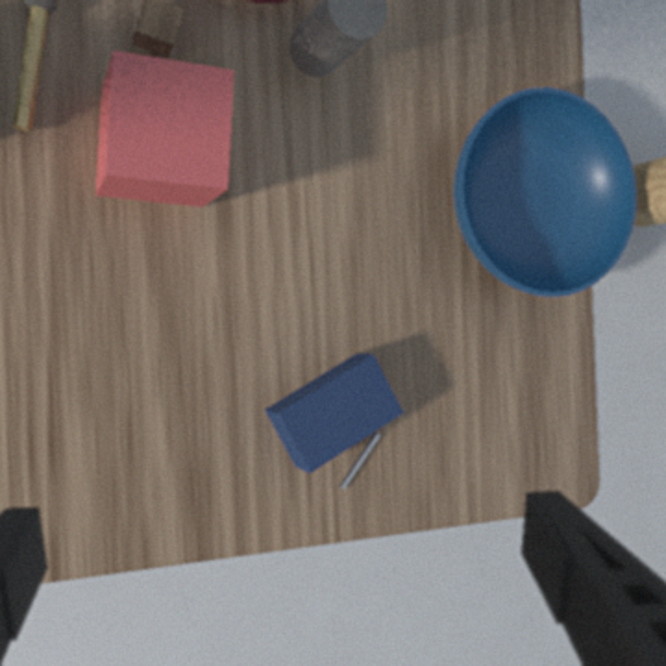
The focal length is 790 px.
What vertical jog, in the gripper's frame, puts the fingertips in line with the cube seen at (158, 26) in cm? Answer in JSON. Use signs: + is up.
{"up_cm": 9.3}
Looking at the image, how far left or right of the fingertips is the block seen at (163, 130) in cm? Answer in JSON. Use signs: + is right.
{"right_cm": -5.2}
How far forward until the jaws are level with the screwdriver seen at (32, 61) in cm? Answer in JSON.
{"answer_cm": 29.7}
I want to know the distance between the gripper fingertips and pixel (208, 613). (Unit: cm) Answer in JSON.
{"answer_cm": 32.2}
How far from the tips of my gripper is the bowl seen at (544, 193) in cm? Answer in JSON.
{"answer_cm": 41.1}
Does the driver bit seen at (359, 461) appear on the left or right relative to the tool tip? Answer in JSON.
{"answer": "right"}
